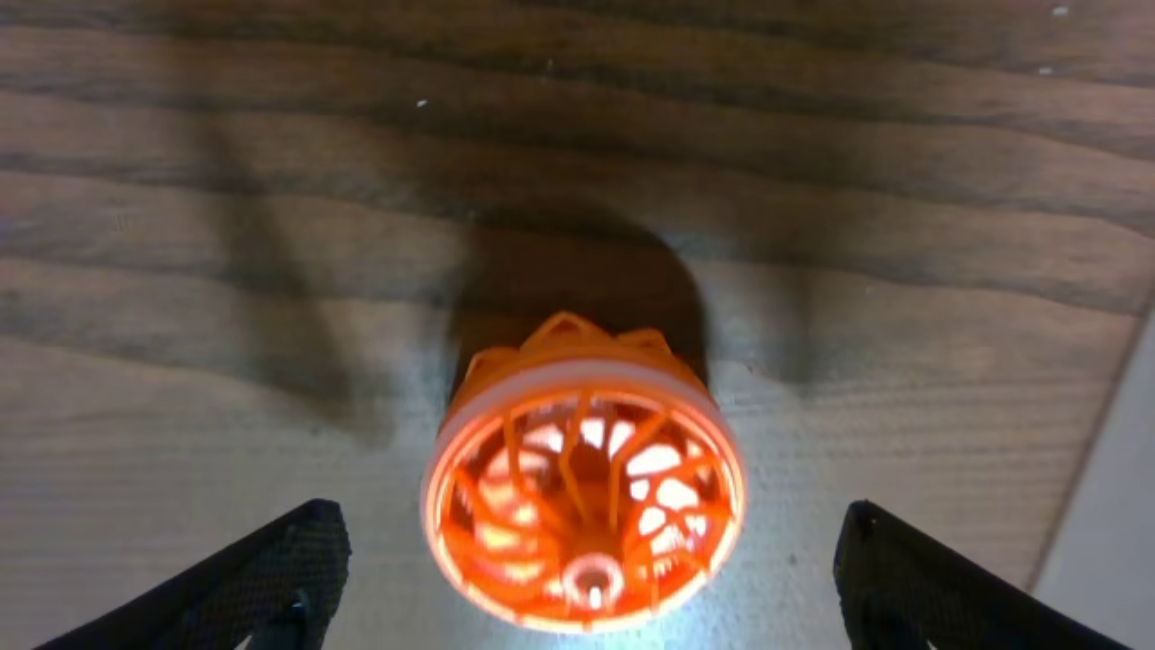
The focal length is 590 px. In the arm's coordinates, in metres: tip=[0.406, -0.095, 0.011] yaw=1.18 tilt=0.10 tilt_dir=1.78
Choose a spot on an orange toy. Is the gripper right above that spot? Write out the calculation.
Orange toy: at (583, 488)
Where the gripper would land: (575, 533)
Gap right in the picture ≈ 0.001 m
Gap up in the picture ≈ 0.013 m
Picture right, in the arm's axes = (cos(yaw), sin(yaw)) = (cos(1.18), sin(1.18)) = (0.381, 0.925)
Picture up, in the arm's axes = (-sin(yaw), cos(yaw)) = (-0.925, 0.381)
Move = gap right × picture right + gap up × picture up = 0.001 × (0.381, 0.925) + 0.013 × (-0.925, 0.381) = (-0.012, 0.006) m
Goal = tip + move = (0.406, -0.095) + (-0.012, 0.006) = (0.394, -0.089) m
Distance to move = √((-0.012)² + 0.006²) = 0.013 m
Lined up (within 0.02 m)? 0.013 < 0.02, so yes
